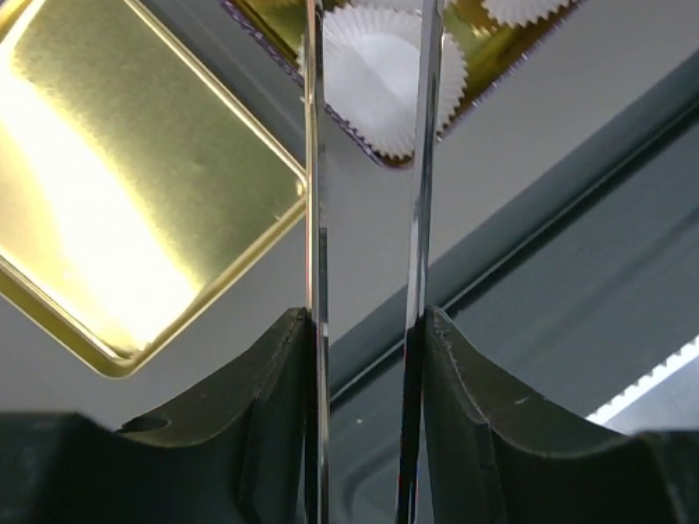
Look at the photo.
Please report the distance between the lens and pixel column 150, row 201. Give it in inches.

About 12.2 in from the camera.

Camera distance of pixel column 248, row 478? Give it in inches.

I'd estimate 2.9 in.

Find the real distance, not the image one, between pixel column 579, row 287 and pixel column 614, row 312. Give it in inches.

They're about 1.2 in apart.

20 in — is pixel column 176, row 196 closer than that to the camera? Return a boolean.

True

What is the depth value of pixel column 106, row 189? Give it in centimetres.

It's 30.8 cm away.

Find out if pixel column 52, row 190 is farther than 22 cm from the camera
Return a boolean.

True

